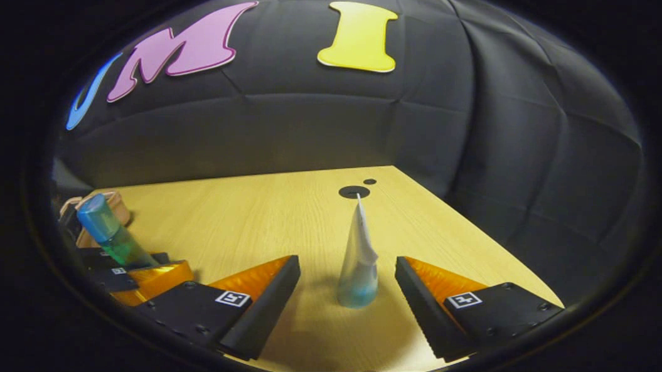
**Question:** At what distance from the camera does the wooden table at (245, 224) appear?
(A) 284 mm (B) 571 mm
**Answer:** A

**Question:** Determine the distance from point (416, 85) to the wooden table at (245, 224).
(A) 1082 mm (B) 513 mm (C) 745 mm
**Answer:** B

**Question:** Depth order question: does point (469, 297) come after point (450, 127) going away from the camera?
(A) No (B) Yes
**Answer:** A

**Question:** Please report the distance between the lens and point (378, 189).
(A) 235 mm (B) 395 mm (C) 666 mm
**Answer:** B

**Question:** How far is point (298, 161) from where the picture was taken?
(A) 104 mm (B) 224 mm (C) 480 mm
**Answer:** C

